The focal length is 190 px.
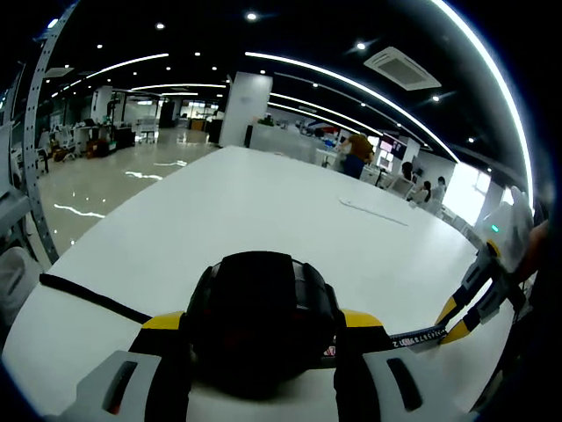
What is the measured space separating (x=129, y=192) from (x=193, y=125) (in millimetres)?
4385

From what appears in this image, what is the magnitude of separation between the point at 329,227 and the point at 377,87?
4.864 m

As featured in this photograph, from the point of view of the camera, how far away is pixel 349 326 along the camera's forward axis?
0.078 meters

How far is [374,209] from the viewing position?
556 millimetres

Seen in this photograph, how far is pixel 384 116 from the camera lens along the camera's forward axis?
14.687ft

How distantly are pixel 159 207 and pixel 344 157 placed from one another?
3139 millimetres

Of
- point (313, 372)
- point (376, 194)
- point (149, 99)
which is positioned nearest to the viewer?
point (313, 372)

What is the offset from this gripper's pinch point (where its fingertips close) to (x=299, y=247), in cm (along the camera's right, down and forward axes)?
(3.7, -2.3, 14.5)

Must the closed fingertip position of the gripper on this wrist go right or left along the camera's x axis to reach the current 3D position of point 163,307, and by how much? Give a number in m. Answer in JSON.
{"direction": "left", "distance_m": 0.094}

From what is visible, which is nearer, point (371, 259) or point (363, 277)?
point (363, 277)

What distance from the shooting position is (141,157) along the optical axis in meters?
2.995

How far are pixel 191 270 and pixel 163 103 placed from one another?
6.627 meters

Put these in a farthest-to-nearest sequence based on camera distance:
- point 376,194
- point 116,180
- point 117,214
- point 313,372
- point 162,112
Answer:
point 162,112, point 116,180, point 376,194, point 117,214, point 313,372

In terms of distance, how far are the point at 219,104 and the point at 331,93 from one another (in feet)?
11.773

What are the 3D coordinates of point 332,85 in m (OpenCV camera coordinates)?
(1.733, -3.810, 3.964)

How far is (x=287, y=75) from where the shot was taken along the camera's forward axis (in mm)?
3958

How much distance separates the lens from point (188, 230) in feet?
0.756

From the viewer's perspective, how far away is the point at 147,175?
7.785 feet

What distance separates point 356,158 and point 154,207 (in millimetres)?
3090

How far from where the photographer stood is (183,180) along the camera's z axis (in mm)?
374

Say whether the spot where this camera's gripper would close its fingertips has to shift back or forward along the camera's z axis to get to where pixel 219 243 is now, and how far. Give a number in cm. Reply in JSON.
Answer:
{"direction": "forward", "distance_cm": 10.9}

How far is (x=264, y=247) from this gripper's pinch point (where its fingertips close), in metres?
0.129

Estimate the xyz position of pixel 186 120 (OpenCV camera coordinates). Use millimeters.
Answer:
(-2737, -3329, 5028)

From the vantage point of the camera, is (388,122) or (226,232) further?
(388,122)

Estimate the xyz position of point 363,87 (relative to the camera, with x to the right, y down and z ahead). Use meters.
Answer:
(2.240, -3.224, 3.168)

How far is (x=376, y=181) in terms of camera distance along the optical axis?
10.622 ft

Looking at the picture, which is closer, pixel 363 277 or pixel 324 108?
pixel 363 277
